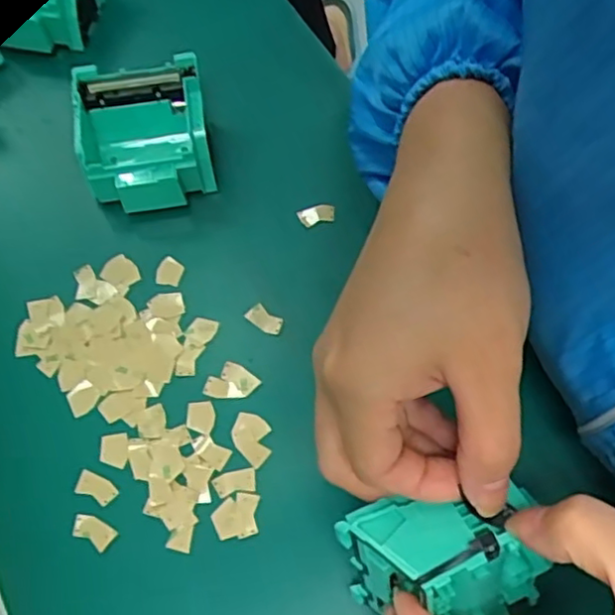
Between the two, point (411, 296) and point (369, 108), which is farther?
point (369, 108)

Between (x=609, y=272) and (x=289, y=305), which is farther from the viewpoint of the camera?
(x=289, y=305)

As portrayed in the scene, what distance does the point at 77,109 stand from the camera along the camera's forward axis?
1.204 feet

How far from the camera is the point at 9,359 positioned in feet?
1.146

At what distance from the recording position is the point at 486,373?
221 mm

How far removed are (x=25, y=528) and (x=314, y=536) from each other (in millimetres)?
139

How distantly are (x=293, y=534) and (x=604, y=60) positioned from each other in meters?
0.237

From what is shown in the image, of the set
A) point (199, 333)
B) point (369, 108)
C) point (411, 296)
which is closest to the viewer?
point (411, 296)

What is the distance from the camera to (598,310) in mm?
239

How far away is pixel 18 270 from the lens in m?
0.373

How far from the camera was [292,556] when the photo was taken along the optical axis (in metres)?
0.312

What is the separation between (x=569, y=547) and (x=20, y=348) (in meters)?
0.280

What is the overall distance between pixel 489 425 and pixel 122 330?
20.7 cm

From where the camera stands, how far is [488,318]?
0.218 metres

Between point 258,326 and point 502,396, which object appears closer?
point 502,396

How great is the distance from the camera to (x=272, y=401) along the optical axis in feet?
1.113

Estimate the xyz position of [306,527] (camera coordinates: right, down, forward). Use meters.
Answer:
(-0.001, 0.105, 0.315)

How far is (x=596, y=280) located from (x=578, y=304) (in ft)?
0.040

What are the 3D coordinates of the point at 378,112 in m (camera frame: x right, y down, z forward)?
(0.032, -0.089, 0.301)

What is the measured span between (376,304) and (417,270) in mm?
18

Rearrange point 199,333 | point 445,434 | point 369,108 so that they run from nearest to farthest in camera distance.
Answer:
point 445,434 → point 369,108 → point 199,333

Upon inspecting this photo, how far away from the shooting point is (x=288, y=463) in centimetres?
32.7

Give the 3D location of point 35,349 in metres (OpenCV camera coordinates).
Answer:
(-0.145, 0.022, 0.351)
